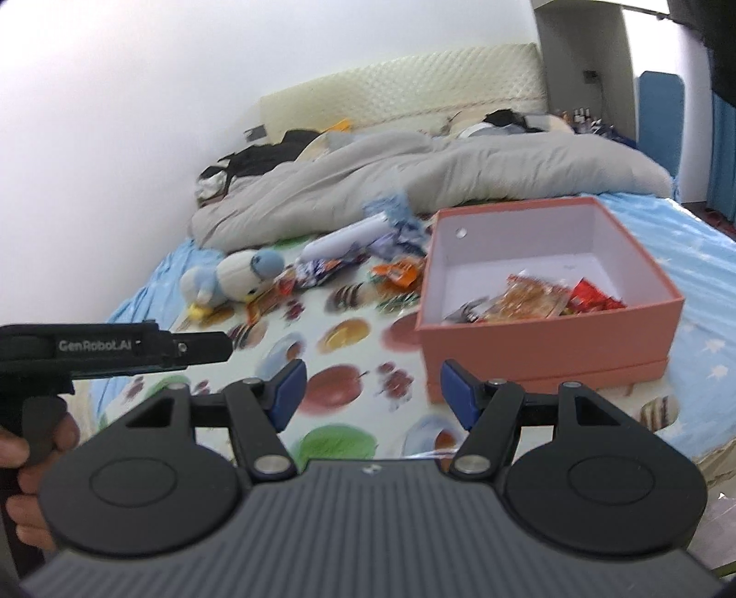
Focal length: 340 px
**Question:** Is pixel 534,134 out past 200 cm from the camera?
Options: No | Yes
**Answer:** No

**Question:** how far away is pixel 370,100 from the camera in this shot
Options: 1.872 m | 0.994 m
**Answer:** 1.872 m

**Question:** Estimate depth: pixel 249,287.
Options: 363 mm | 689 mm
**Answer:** 689 mm

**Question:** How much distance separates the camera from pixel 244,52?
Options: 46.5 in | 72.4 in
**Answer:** 72.4 in

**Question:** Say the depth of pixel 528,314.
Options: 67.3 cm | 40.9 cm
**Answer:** 40.9 cm

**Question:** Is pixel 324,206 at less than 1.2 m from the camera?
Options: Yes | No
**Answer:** Yes

